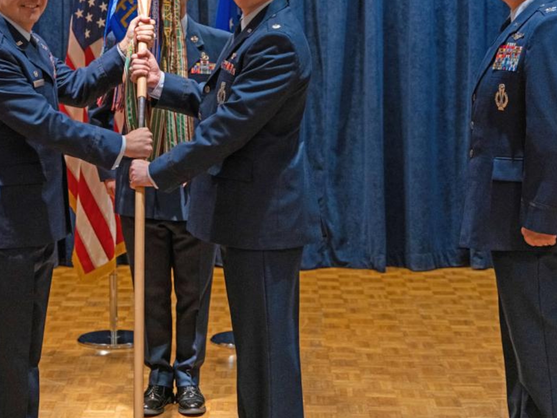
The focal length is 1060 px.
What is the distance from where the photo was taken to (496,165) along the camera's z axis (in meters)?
3.16

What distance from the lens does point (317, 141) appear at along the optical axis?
22.7 ft

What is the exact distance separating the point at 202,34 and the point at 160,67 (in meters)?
0.39

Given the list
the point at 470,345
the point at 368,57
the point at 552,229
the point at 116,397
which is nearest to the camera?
the point at 552,229

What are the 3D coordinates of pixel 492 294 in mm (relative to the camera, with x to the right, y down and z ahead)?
(1232, 491, 6126)

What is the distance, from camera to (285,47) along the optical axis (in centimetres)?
309

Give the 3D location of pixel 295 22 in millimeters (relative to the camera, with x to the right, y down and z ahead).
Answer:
(50, -559, 3171)

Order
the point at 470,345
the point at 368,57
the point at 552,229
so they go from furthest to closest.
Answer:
1. the point at 368,57
2. the point at 470,345
3. the point at 552,229

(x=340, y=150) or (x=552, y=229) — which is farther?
(x=340, y=150)

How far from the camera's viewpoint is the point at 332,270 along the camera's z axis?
6839 millimetres

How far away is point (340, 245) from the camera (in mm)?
6965

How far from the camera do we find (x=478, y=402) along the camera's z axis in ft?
13.7

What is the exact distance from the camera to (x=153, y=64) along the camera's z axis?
3502 millimetres

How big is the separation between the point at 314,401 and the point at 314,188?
1.24 metres

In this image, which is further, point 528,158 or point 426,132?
point 426,132

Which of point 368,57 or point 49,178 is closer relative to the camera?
point 49,178

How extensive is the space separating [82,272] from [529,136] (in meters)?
2.73

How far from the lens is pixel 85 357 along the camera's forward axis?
482 cm

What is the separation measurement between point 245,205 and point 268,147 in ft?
0.61

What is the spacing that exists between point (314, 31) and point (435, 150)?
111 cm

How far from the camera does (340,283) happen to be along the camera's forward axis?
6461 mm

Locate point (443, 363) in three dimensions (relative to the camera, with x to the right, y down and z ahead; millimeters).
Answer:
(734, 686, 4728)

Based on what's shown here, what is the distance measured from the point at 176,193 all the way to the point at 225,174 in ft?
3.12
